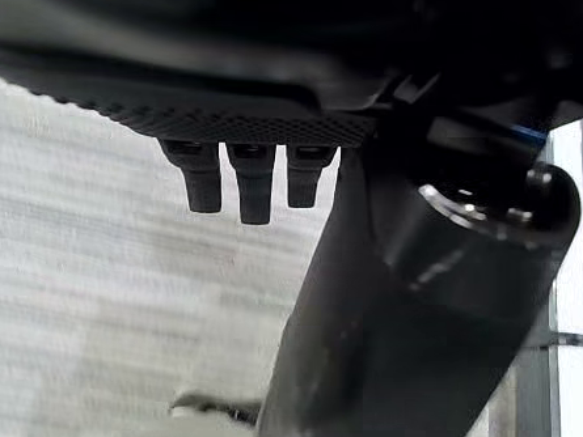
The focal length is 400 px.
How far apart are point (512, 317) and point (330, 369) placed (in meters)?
0.031

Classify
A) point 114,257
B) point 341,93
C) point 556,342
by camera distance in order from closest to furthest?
1. point 341,93
2. point 556,342
3. point 114,257

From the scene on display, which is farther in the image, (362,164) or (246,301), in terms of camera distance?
(246,301)

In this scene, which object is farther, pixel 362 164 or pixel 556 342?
pixel 556 342

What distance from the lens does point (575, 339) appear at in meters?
0.473

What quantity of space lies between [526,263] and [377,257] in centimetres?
2.1

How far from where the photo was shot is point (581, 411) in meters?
0.448

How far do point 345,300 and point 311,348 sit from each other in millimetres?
14

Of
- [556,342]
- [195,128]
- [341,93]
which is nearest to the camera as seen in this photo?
[341,93]

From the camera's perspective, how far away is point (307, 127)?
73mm

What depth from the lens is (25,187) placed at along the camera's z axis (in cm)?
56.9

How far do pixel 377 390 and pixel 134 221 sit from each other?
1.866ft

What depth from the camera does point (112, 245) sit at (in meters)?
0.567

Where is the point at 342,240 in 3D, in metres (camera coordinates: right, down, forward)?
(0.009, 0.004, 0.067)

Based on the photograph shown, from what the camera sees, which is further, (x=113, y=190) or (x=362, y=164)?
(x=113, y=190)

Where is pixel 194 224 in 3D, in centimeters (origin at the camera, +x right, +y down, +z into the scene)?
(-14.5, 0.8, 59.4)

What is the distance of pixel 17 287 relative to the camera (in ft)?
1.742

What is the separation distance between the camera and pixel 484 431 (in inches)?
22.56

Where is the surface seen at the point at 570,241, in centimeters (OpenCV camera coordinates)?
(4.0, 0.3, 5.7)

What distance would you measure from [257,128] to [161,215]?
1.789 feet

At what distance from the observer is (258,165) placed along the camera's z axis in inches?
5.41

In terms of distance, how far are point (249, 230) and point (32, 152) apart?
1.094 ft

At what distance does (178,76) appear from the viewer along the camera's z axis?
0.061 meters
